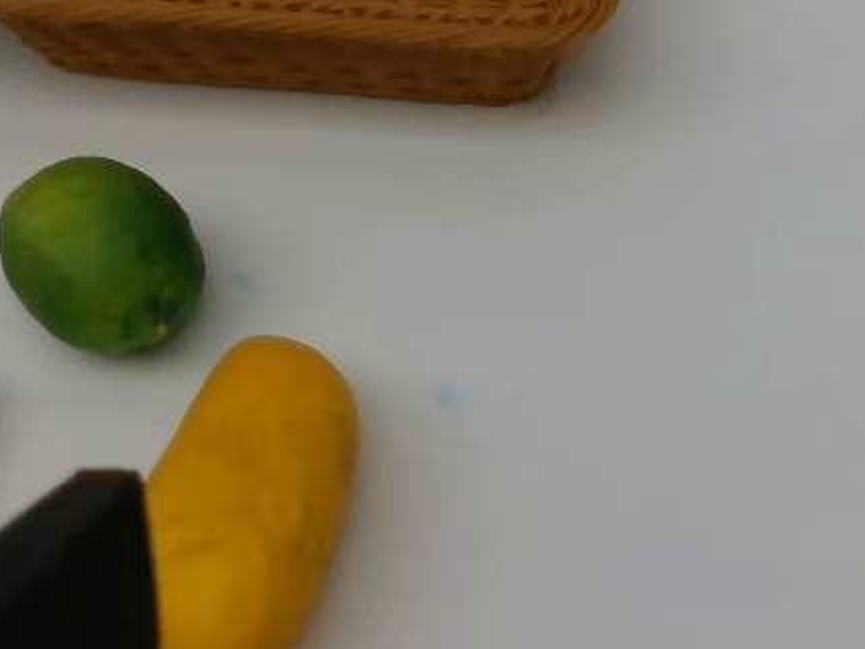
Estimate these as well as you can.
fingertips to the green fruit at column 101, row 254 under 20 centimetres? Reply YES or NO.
NO
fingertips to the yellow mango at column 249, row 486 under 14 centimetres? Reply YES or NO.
NO
